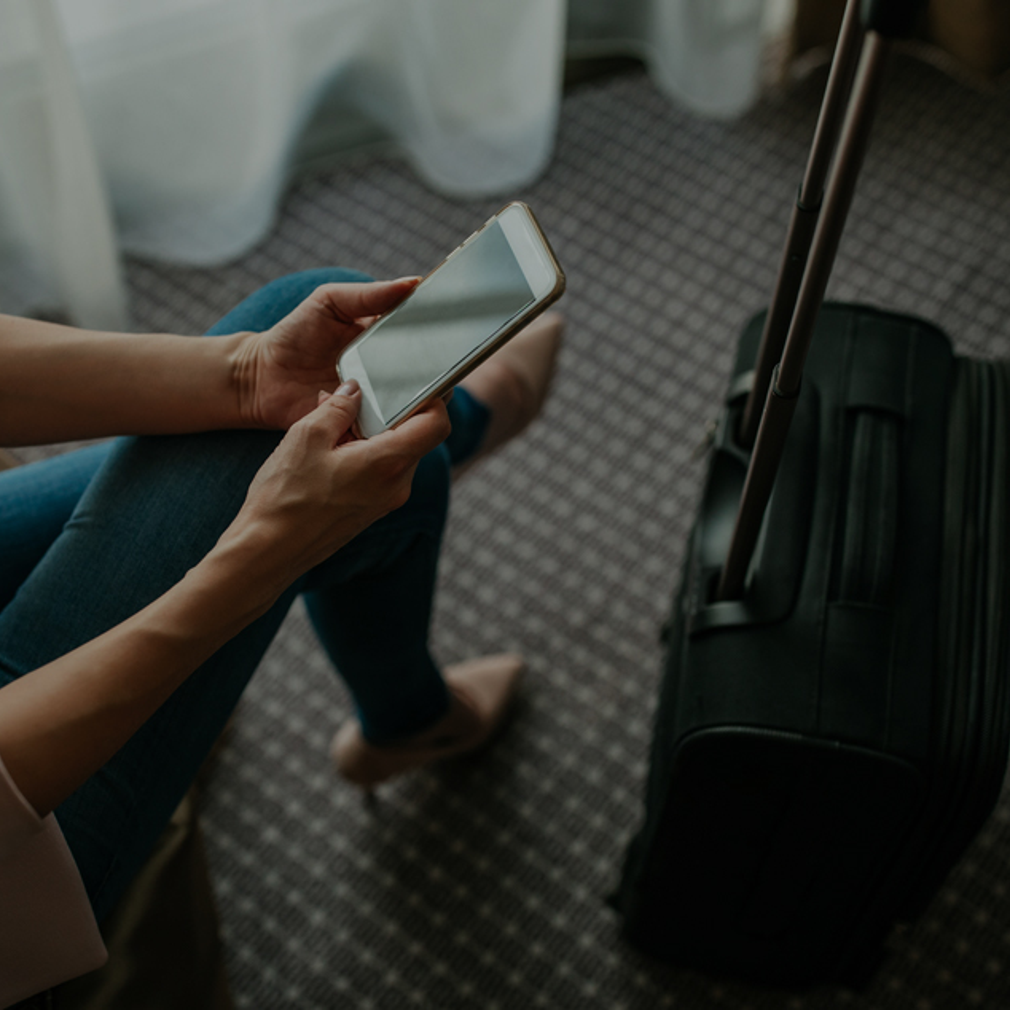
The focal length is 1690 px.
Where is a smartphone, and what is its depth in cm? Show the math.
Pixel: (453, 319)
Edge pixels: (357, 421), (544, 234)
Apparent span = sqrt((544 - 357)**2 + (421 - 234)**2) = 264 px
Real span ~ 13.0 cm
Distance = focal length * real span / apparent span = 1690 * 13.0 / 264 = 83.2 cm
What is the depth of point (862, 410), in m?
0.93
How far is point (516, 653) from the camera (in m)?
1.21
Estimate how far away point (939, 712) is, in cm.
84.0
